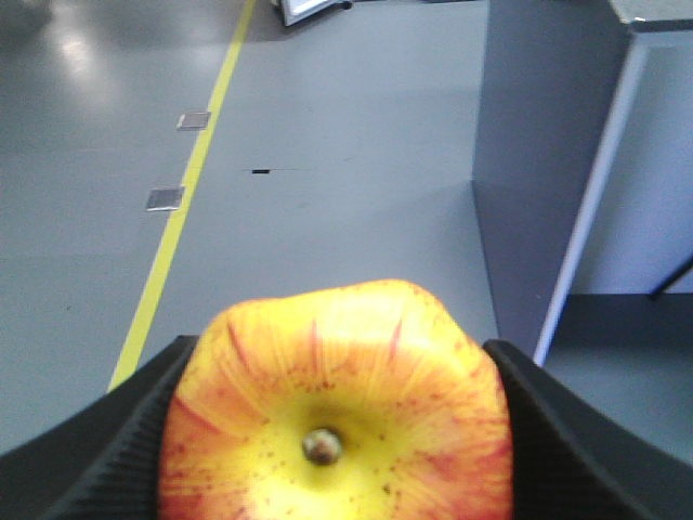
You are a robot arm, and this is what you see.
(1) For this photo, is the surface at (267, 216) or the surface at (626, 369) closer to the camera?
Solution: the surface at (626, 369)
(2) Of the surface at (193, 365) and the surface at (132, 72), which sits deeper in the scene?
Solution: the surface at (132, 72)
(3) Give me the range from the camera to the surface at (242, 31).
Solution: 2.61 m
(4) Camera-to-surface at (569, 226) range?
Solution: 0.81 m
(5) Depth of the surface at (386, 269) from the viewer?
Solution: 1.55 m
